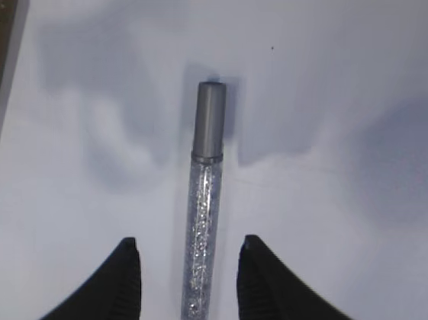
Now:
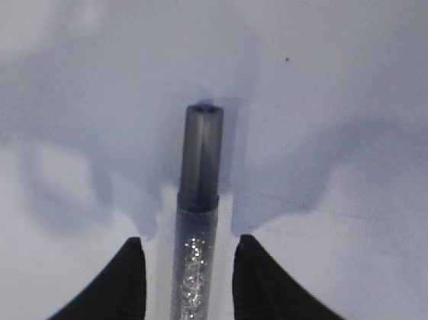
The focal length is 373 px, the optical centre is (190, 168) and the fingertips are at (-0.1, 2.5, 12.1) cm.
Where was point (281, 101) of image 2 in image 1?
[269, 80]
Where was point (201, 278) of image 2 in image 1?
[209, 220]
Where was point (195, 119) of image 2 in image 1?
[205, 90]
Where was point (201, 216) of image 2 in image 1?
[209, 168]
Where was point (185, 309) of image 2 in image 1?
[196, 247]
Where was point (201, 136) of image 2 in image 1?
[209, 103]
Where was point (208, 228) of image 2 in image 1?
[215, 178]
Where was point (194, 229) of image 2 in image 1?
[204, 178]
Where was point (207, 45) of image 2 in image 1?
[215, 35]
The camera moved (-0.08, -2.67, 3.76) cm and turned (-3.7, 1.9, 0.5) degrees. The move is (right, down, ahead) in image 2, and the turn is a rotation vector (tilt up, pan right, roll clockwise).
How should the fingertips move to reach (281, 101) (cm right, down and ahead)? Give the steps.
In image 1: (269, 80)
Lens distortion: small
With the camera's turn undone = (269, 80) rotated by (3.7, -1.9, -0.5) degrees = (257, 54)
Parallax in y = 54 − 101 = -47 px
Pixels from centre = 54 − 168 = -114 px
Depth = (focal length × move down − pixels from centre × move ahead) ÷ parallax = (373 × (-2.67) − (-114) × 3.76) ÷ (-47) = (-995.91 − (-428.64)) ÷ (-47) = -567.27 ÷ (-47) = 12.1 cm
Right of the camera = (x − centre x) × depth ÷ focal length = (281 − 190) × 12.1 ÷ 373 = 3.0 cm
Down from the camera = (y − centre y) × depth ÷ focal length = (101 − 168) × 12.1 ÷ 373 = -2.2 cm
Offset = (right, down, depth) − fingertips = (3.0, -2.2, 12.1) − (-0.1, 2.5, 12.1) = (3.1, -4.7, 0.0) cm
Would closing now pinch that exact spot? no
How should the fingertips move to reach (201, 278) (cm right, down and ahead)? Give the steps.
In image 1: (209, 220)
Lens distortion: small
With the camera's turn undone = (209, 220) rotated by (3.7, -1.9, -0.5) degrees = (197, 195)
Parallax in y = 195 − 278 = -83 px
Pixels from centre = 195 − 168 = 27 px
Depth = (focal length × move down − pixels from centre × move ahead) ÷ parallax = (373 × (-2.67) − 27 × 3.76) ÷ (-83) = (-995.91 − 101.52) ÷ (-83) = -1097.43 ÷ (-83) = 13.2 cm
Right of the camera = (x − centre x) × depth ÷ focal length = (201 − 190) × 13.2 ÷ 373 = 0.4 cm
Down from the camera = (y − centre y) × depth ÷ focal length = (278 − 168) × 13.2 ÷ 373 = 3.9 cm
Offset = (right, down, depth) − fingertips = (0.4, 3.9, 13.2) − (-0.1, 2.5, 12.1) = (0.5, 1.4, 1.1) cm
Would closing now pinch that exact spot? maybe
